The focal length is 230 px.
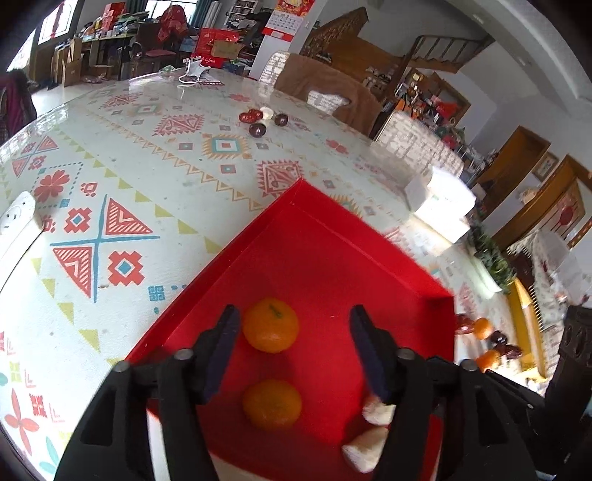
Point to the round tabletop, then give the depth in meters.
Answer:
(147, 155), 0.212 meters

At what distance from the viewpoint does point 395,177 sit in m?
0.47

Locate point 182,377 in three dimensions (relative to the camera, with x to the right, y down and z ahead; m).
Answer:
(-0.039, 0.045, 0.063)

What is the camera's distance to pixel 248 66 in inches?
73.26

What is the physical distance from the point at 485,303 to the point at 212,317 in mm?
492

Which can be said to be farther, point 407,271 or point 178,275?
point 407,271

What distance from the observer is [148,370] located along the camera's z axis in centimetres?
6.6

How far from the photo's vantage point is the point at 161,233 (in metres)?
0.17

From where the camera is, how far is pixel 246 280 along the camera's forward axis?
6.85 inches

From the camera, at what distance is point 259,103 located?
43.0 cm

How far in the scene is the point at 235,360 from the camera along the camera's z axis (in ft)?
0.44

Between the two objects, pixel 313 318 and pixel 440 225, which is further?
pixel 440 225

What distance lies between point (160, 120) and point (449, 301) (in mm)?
477

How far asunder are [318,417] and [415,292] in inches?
7.40

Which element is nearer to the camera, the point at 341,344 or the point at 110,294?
the point at 110,294

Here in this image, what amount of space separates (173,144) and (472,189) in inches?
164.74

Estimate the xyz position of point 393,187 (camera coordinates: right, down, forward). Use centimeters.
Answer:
(19.8, -12.5, 41.9)

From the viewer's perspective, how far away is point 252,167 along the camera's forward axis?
0.883ft

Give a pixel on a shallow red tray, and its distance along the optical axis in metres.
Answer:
(333, 259), 0.226 metres
